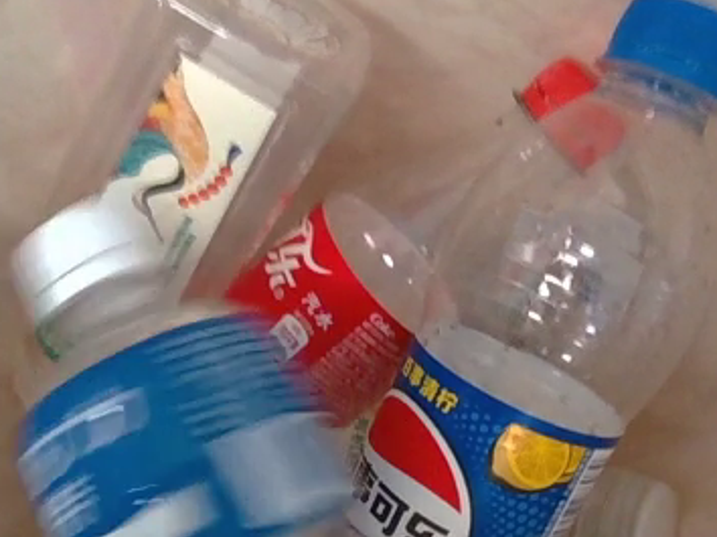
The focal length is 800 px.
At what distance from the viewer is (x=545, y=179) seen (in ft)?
0.663

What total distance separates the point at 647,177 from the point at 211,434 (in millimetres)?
118

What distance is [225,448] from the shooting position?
0.158m

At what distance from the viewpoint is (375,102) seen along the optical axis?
265mm

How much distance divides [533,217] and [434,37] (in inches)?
2.85

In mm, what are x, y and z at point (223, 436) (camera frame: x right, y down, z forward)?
(-27, 34, 159)

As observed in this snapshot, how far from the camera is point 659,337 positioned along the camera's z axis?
0.637 ft

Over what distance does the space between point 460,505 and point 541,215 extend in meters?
0.073

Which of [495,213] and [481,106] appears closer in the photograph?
[495,213]

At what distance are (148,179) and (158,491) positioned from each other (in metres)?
0.081

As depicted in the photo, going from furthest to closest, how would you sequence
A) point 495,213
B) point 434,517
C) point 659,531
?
point 659,531 > point 495,213 > point 434,517

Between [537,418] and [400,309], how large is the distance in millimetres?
58

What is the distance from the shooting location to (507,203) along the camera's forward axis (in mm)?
205

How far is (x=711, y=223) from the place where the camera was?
215 millimetres

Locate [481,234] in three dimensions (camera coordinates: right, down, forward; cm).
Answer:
(3.2, -0.9, 20.6)

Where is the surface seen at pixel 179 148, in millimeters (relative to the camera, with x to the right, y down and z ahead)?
(-44, -29, 194)

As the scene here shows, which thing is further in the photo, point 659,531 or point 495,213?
point 659,531

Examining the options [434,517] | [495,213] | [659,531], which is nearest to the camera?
[434,517]

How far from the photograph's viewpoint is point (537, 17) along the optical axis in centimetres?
21.9

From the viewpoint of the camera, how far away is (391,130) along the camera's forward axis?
10.69 inches

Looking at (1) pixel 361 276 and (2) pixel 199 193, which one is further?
(1) pixel 361 276

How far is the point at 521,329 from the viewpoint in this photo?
0.622 feet

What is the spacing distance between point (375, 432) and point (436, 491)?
0.022 meters
